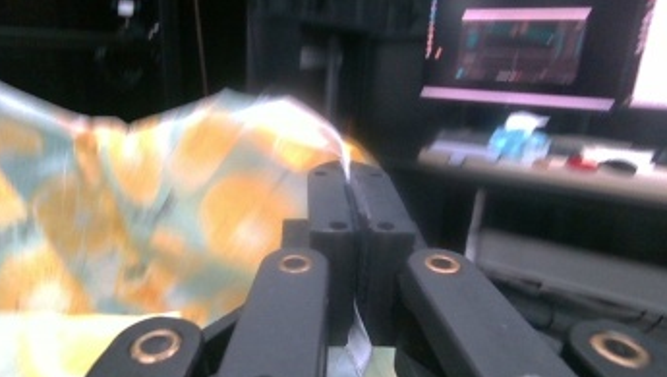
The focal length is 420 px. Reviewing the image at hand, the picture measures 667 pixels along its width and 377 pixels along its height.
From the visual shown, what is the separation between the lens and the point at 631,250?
1.427 meters

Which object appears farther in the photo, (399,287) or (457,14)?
(457,14)

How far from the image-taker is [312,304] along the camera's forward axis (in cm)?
6.2

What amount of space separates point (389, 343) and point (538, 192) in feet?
3.221

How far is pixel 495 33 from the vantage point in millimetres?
1401

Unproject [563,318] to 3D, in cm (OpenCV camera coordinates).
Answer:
(89.3, 50.5, 168.3)

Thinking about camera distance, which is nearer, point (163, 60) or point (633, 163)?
point (633, 163)

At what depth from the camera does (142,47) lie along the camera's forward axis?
53.83 inches

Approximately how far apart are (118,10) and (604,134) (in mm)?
1583

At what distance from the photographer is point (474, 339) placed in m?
0.056

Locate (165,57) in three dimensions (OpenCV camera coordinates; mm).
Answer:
(-571, -445, 1387)

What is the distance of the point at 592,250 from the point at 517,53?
2.354ft

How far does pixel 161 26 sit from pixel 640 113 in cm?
150.3

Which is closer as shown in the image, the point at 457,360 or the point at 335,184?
the point at 457,360

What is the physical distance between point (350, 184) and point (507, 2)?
1.496m

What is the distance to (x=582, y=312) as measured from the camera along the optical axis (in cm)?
164.2

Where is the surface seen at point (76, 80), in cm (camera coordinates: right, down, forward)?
(-83.6, -35.2, 131.2)

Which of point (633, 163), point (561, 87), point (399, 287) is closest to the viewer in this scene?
point (399, 287)

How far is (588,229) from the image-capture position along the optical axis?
1.468m

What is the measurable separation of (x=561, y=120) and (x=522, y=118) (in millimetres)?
229

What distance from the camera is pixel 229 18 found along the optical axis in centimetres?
150.8

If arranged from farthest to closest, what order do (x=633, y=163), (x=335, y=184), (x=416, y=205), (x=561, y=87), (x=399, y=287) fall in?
(x=416, y=205) > (x=561, y=87) > (x=633, y=163) > (x=335, y=184) > (x=399, y=287)

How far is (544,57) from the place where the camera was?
135.0cm
